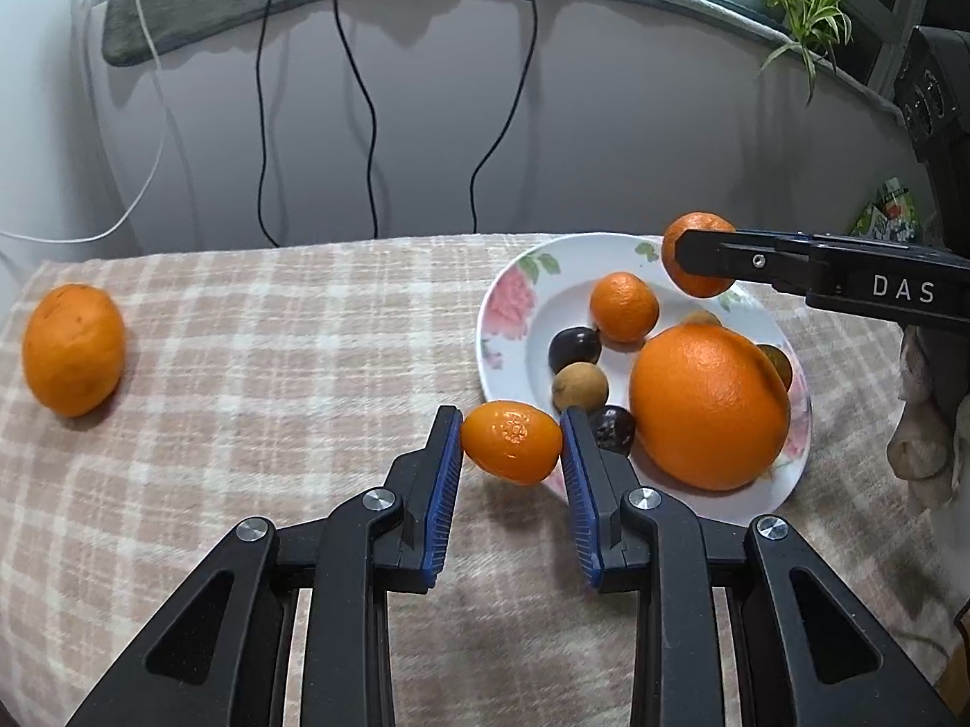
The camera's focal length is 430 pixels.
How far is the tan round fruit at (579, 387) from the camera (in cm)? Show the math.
Physical size ≈ 2.5 cm
Opposite edges: (552, 387), (608, 387)
Size in the image = 608 - 552 = 56 px
Depth = focal length * physical size / size in the image = 430 * 2.5 / 56 = 19.2 cm
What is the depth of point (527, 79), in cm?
37.7
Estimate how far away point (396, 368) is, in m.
0.204
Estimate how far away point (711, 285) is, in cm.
16.9
